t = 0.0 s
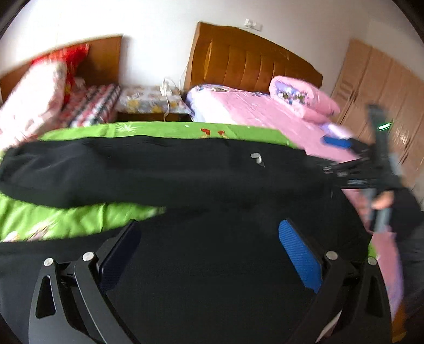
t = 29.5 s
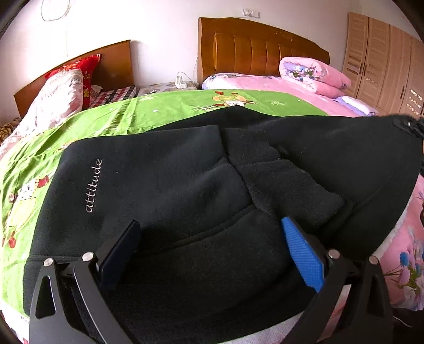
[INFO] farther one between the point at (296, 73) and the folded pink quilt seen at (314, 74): The point at (296, 73).
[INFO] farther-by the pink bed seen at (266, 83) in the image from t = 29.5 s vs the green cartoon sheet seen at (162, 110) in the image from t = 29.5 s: 770 mm.
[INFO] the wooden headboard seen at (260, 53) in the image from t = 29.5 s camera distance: 1286 mm.
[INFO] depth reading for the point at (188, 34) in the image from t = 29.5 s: 1135 mm.
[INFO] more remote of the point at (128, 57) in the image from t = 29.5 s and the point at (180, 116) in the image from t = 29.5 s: The point at (128, 57) in the image from t = 29.5 s.
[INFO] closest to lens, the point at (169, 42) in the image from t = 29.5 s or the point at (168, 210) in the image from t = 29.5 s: The point at (168, 210) in the image from t = 29.5 s.
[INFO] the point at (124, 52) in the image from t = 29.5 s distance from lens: 1026 mm.
